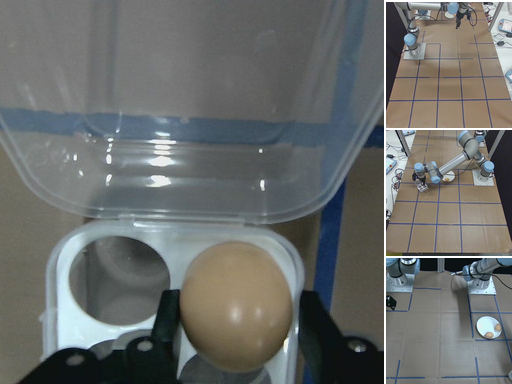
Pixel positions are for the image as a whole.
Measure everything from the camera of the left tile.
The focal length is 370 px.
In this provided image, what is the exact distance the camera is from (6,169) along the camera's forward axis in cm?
19.2

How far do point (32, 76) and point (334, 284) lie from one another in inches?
7.60

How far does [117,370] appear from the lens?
0.101 metres

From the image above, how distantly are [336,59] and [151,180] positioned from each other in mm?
110

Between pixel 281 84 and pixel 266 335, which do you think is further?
pixel 281 84

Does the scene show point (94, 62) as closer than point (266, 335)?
No

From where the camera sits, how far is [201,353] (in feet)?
0.443

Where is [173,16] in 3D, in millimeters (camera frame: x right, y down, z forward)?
(-9, -86, 182)

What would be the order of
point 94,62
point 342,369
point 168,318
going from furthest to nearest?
1. point 94,62
2. point 168,318
3. point 342,369

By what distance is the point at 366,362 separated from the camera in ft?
0.321

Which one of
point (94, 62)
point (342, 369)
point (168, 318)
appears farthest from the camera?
point (94, 62)

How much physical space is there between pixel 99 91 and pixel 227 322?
12.7 centimetres

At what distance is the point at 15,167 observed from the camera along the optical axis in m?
0.192

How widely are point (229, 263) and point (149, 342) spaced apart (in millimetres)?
44

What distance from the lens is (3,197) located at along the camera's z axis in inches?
7.64

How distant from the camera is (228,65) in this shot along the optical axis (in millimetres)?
187

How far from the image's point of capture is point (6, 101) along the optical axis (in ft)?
0.618

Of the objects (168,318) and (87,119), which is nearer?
(168,318)

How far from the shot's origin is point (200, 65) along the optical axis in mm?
186

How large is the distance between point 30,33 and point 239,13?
10.3cm

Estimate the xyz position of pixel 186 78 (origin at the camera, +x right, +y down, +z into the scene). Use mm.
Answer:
(-3, -57, 187)

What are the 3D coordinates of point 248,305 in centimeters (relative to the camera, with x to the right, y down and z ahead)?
(2.0, 4.0, 13.0)

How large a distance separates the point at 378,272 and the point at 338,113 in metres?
0.092
